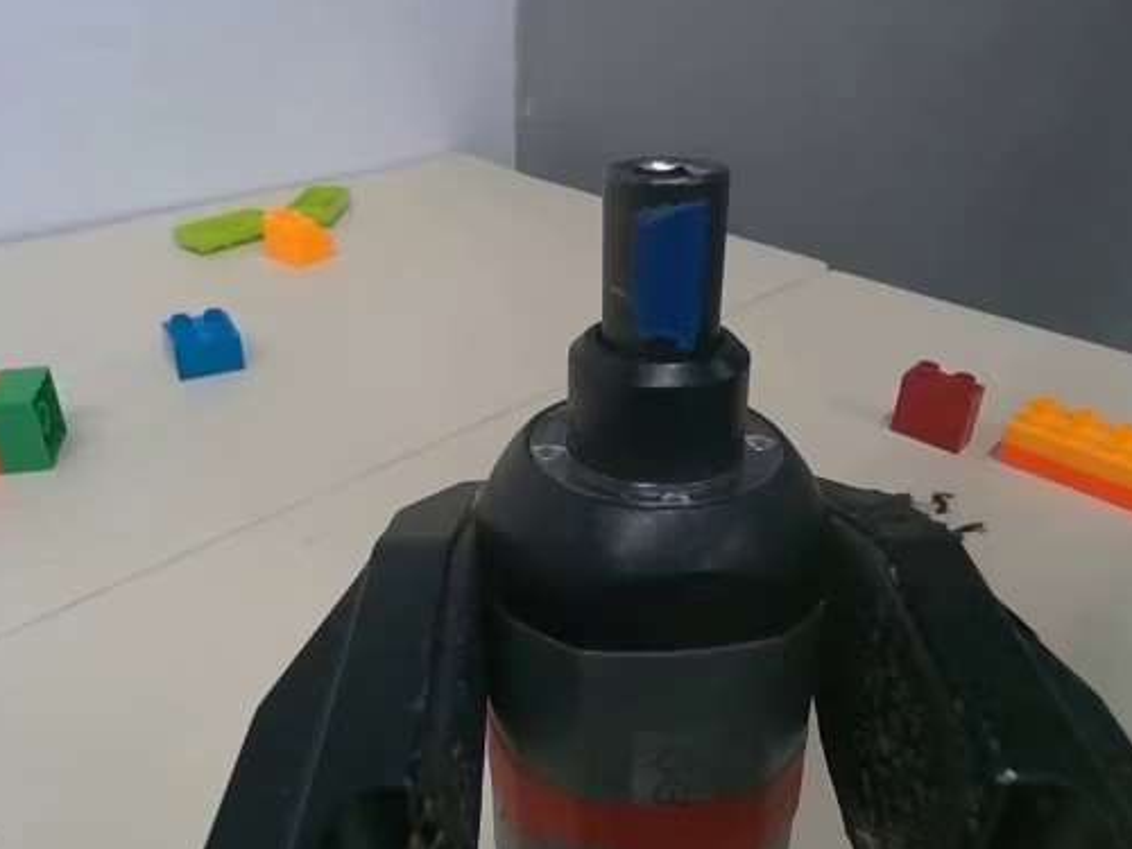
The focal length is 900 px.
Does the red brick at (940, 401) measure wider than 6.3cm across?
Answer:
no
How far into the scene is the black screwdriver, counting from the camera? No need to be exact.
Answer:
about 7cm
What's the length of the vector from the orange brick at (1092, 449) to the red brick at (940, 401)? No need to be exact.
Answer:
about 6cm
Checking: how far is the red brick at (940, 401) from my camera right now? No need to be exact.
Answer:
about 38cm
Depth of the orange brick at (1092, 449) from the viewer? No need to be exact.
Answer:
about 35cm
